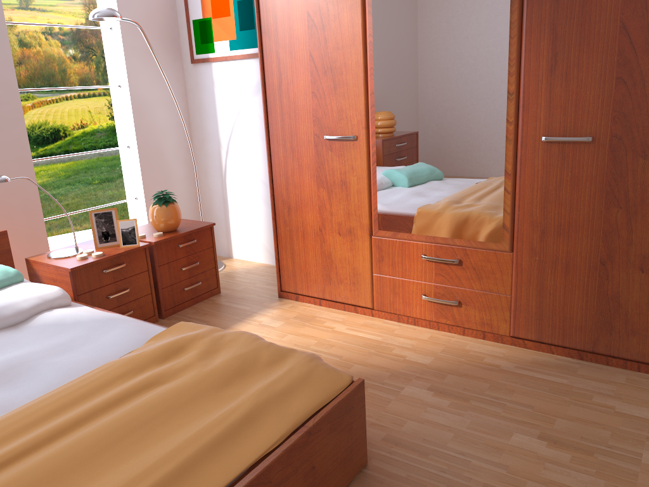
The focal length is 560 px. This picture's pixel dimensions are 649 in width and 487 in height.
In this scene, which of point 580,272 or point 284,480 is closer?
point 284,480

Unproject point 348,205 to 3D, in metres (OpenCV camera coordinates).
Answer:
(0.12, -0.19, 2.77)

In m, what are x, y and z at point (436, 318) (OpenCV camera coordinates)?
(0.53, 0.35, 2.67)

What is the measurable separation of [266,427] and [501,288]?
1.38 m

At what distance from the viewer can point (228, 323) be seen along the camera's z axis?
288 cm

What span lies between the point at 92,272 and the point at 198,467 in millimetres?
1573

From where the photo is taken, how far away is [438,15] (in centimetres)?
229

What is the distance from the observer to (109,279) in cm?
268

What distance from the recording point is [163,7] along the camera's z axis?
3609 millimetres

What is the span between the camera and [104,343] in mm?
2007

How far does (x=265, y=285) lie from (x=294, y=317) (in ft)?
1.79

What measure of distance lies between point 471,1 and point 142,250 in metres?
1.89

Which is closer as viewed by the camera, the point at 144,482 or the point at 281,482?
the point at 144,482

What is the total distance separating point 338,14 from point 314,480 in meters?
1.97

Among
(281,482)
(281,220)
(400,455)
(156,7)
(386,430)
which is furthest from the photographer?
(156,7)

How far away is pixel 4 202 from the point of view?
9.58 feet

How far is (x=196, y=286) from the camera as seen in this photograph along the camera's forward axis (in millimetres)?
3159

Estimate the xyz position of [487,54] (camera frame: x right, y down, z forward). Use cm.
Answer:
(64, -75, 222)

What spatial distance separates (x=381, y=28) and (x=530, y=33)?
636 millimetres

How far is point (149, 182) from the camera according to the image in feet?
12.0

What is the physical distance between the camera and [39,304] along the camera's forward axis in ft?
7.44

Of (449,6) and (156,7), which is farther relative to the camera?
(156,7)

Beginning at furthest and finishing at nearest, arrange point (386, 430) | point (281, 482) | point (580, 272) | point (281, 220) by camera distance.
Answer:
1. point (281, 220)
2. point (580, 272)
3. point (386, 430)
4. point (281, 482)
